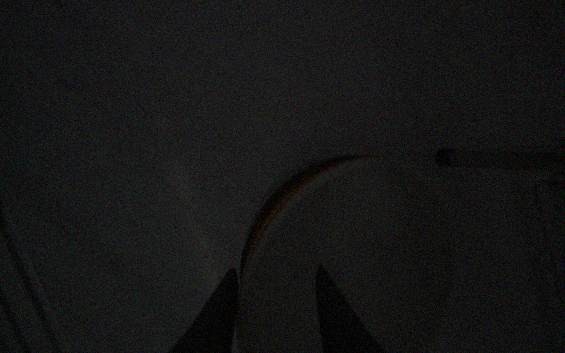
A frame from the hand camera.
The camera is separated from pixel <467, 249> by 19 cm.
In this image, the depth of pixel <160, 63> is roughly 18 cm.
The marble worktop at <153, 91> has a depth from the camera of 18 cm.
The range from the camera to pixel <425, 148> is 19 cm.
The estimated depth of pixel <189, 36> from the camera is 17 cm.
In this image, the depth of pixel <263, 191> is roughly 19 cm.
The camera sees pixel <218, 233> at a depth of 19 cm.
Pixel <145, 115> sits 18 cm from the camera.
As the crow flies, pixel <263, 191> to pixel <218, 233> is 6 cm.
